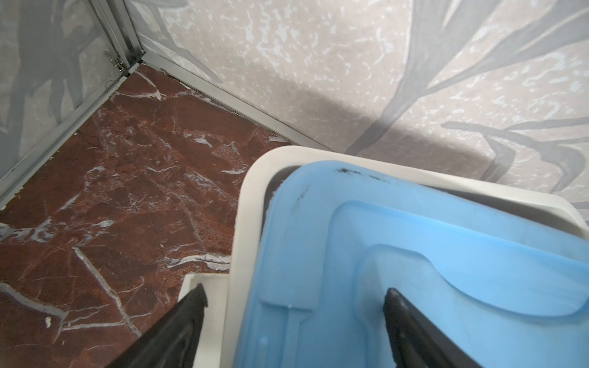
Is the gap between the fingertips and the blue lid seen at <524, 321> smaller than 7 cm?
No
